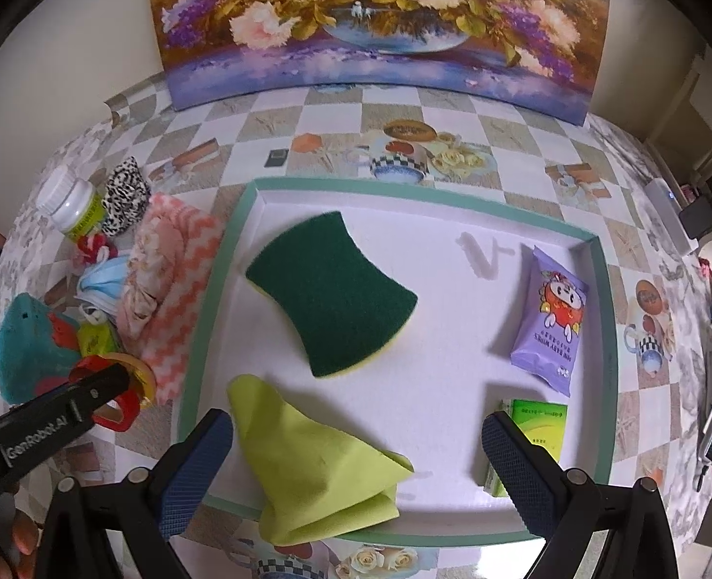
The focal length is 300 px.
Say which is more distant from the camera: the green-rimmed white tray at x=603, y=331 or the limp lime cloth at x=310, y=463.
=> The green-rimmed white tray
